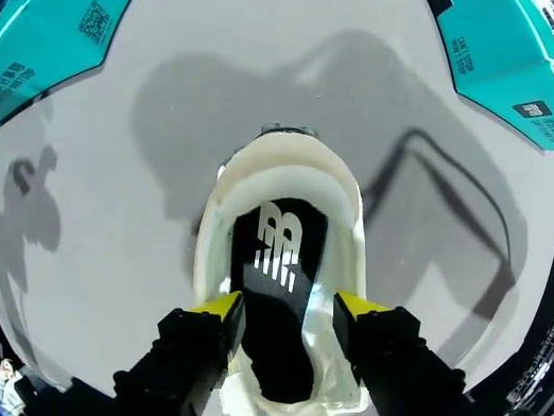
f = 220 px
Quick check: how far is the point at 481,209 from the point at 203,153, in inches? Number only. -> 12.5
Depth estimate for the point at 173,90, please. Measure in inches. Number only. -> 6.4
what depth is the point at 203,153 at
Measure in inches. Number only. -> 6.7
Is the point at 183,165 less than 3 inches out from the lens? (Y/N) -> N.
